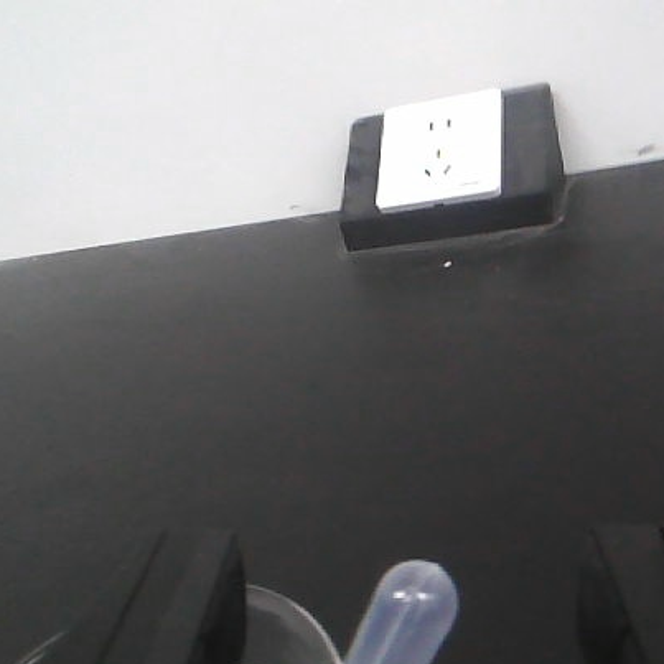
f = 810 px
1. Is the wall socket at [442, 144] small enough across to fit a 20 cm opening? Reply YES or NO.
YES
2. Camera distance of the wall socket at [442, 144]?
roughly 56.4 cm
